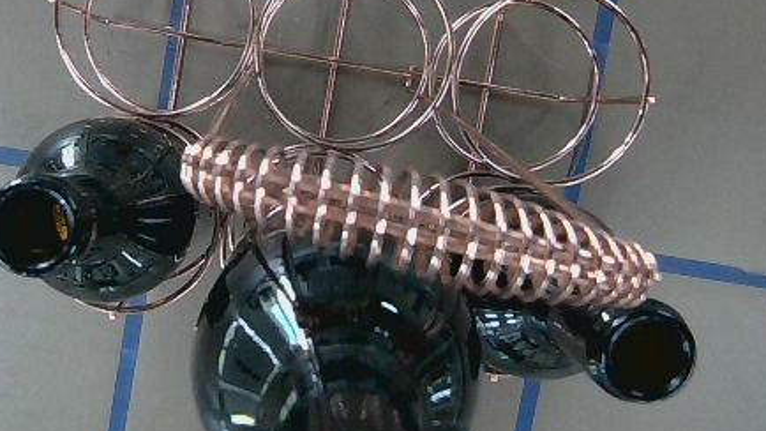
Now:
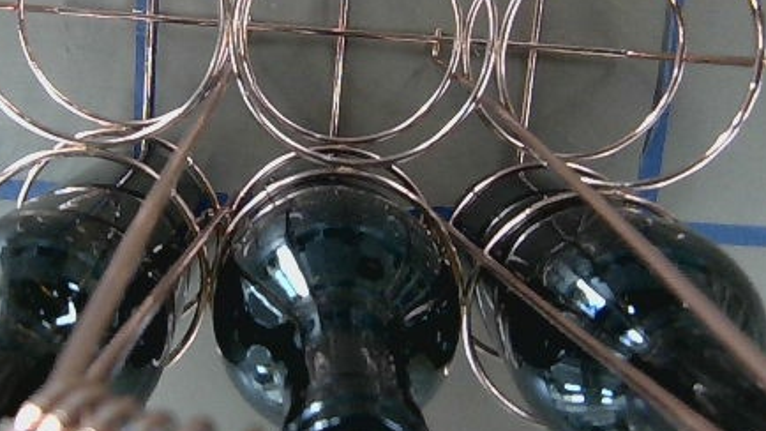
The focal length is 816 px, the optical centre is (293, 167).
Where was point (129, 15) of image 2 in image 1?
[164, 30]
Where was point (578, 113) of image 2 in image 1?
[516, 146]
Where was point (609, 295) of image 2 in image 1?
hidden
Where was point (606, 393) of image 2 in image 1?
[511, 315]
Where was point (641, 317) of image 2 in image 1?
hidden
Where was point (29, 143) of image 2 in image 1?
hidden
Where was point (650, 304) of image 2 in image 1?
hidden
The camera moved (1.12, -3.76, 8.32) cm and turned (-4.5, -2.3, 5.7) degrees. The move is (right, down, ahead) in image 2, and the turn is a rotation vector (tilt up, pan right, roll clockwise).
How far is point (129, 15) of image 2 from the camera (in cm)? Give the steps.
Match in image 1: (164, 30)
Lens distortion: small
Without the rotation = (164, 30) rotated by (4.5, 2.3, -5.7) degrees = (179, -24)
Shift in x = 179 - 129 = 50 px
Pixels from centre = 179 - 293 = -114 px
Depth = (focal length · move right - pixels from centre · move ahead) / shift = (816 · 1.12 - (-114) · 8.32) / 50 = (913.92 - (-948.48)) / 50 = 1862.4 / 50 = 37.2 cm
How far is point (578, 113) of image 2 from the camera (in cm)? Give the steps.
Match in image 1: (516, 146)
Lens distortion: small
Without the rotation = (516, 146) rotated by (4.5, 2.3, -5.7) degrees = (547, 57)
Shift in y = 57 - 113 = -56 px
Pixels from centre = 57 - 167 = -110 px
Depth = (focal length · move down - pixels from centre · move ahead) / shift = (816 · (-3.76) - (-110) · 8.32) / (-56) = (-3068.16 - (-915.2)) / (-56) = -2152.96 / (-56) = 38.4 cm
